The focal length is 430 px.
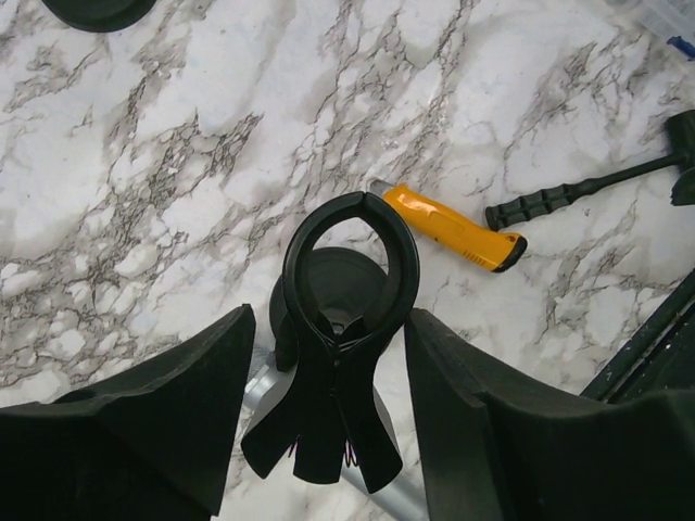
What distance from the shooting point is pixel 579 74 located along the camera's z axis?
38.1 centimetres

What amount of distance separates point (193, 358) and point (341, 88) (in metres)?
0.331

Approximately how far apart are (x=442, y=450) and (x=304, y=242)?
7.3 centimetres

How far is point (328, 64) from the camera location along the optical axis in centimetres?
37.4

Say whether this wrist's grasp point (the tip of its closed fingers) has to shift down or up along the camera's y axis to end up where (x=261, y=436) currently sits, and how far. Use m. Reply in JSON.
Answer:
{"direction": "down", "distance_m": 0.037}

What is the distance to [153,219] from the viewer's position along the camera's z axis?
1.206ft

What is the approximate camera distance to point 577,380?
379mm

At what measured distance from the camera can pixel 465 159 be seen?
1.237 ft

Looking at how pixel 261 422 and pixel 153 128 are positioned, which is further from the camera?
pixel 153 128

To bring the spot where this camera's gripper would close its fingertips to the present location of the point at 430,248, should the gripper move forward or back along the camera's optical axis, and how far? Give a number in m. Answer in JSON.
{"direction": "forward", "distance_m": 0.226}

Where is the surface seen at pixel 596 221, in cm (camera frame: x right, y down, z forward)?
(22.2, -3.9, 38.1)

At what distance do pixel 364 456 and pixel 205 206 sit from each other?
288mm

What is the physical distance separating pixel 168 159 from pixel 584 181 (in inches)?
14.28

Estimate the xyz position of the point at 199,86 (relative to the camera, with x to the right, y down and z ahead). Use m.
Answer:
(-0.132, -0.157, 0.370)

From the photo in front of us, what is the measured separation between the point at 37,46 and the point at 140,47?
88 mm

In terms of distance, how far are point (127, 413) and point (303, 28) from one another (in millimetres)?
387

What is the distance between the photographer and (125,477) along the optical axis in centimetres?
6.1

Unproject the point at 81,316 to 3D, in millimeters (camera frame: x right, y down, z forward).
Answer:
(-232, 44, 365)

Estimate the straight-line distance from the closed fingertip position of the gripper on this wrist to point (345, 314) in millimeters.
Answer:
206

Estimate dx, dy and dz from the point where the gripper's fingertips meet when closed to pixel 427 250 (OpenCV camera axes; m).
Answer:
(0.074, -0.032, 0.226)

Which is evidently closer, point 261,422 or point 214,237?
point 261,422

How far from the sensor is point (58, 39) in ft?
1.202

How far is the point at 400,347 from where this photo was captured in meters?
0.374

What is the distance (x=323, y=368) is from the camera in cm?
13.6
